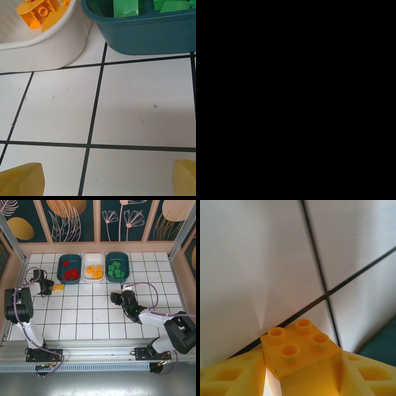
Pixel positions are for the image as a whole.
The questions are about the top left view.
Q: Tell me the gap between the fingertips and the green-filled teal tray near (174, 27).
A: ~14.6 cm
